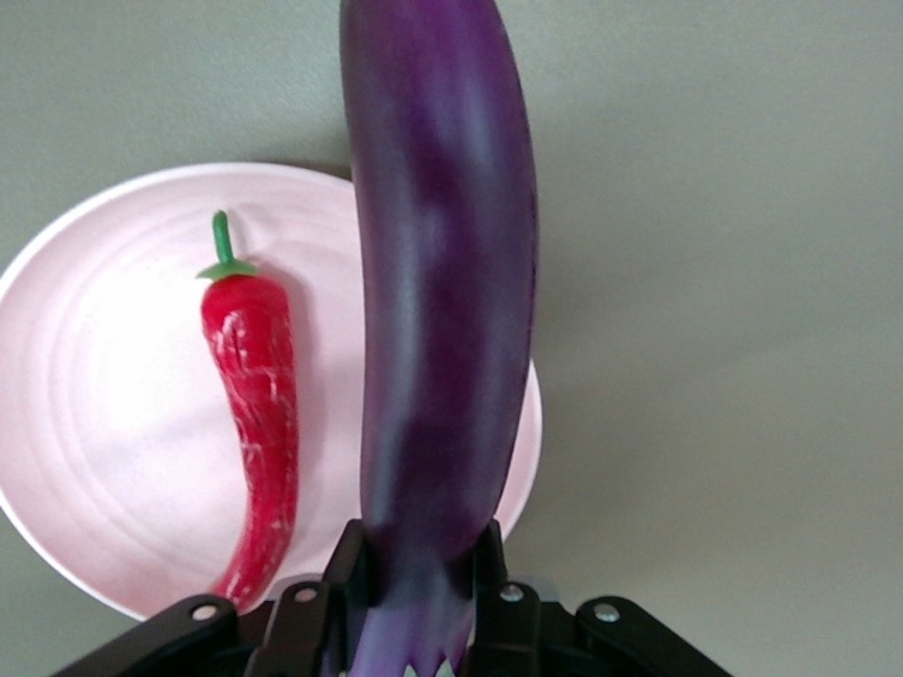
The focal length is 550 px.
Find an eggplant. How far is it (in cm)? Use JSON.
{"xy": [443, 175], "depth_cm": 10.0}
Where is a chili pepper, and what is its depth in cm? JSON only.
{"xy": [246, 318], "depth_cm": 18.2}
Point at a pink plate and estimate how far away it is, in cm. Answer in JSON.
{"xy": [123, 483], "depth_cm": 21.5}
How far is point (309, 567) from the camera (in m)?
0.241
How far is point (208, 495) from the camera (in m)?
0.221
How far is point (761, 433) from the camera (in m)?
0.247
